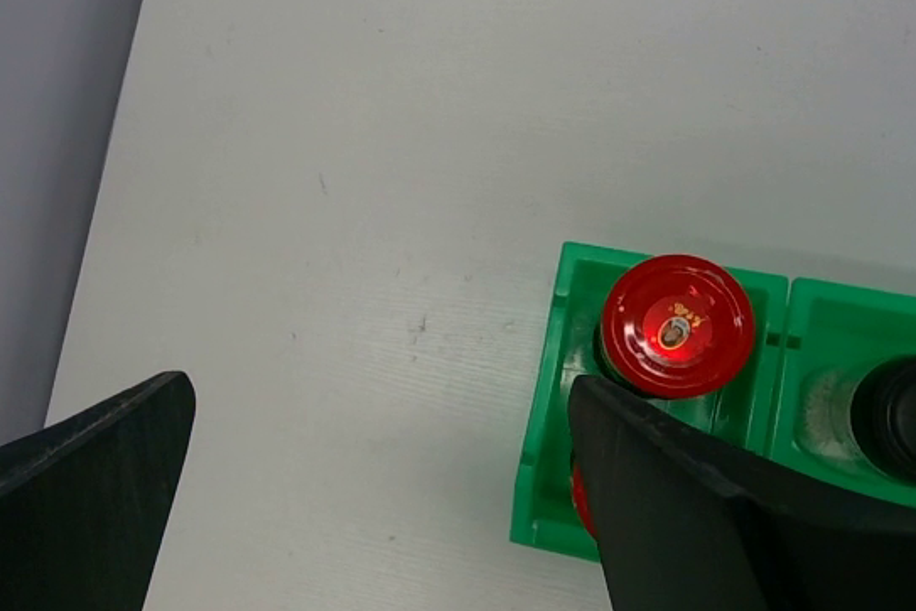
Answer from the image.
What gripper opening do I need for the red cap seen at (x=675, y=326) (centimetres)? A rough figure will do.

Probably around 7 cm.

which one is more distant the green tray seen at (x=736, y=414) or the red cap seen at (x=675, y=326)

The green tray is more distant.

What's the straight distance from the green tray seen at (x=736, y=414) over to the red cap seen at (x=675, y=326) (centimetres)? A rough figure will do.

Looks like 10 cm.

